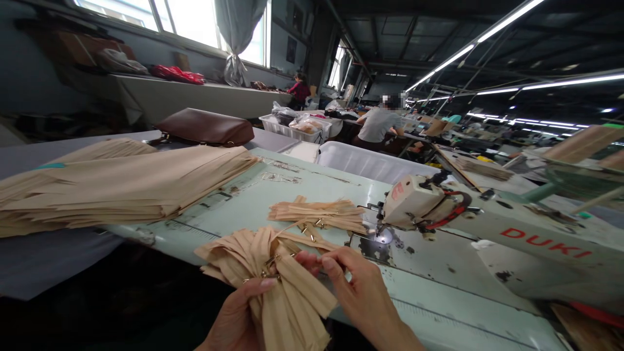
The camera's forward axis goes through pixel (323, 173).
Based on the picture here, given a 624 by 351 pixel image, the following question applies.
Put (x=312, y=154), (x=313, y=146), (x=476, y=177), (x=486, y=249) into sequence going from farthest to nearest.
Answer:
(x=476, y=177) → (x=313, y=146) → (x=312, y=154) → (x=486, y=249)

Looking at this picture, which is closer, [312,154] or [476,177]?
[312,154]

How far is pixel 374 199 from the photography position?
0.519 meters

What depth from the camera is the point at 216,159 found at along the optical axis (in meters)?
0.457

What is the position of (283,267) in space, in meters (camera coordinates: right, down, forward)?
(-0.055, 0.172, 0.208)

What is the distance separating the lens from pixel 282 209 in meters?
0.360

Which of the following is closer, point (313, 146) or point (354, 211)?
point (354, 211)

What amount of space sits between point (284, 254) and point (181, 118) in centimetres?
81.8

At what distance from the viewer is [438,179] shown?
257 mm

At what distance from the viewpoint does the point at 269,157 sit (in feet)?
2.060

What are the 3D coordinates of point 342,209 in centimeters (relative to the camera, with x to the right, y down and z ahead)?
(5.5, 13.3, 42.8)

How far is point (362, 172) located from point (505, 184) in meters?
1.086

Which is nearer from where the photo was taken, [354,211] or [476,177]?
[354,211]

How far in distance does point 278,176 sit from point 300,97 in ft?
13.780

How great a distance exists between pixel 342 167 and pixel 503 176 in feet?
3.935

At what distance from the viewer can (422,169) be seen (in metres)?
1.227

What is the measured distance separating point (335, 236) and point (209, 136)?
0.695 meters

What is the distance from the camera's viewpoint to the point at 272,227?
31.5 cm

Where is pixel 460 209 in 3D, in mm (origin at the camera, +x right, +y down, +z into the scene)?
(180, 61, 197)

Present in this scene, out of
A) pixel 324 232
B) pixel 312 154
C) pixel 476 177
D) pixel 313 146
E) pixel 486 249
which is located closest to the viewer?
pixel 324 232

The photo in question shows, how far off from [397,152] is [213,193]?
101.17 inches

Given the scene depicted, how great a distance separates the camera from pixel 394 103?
161.9 centimetres

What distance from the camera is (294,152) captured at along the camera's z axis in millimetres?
815
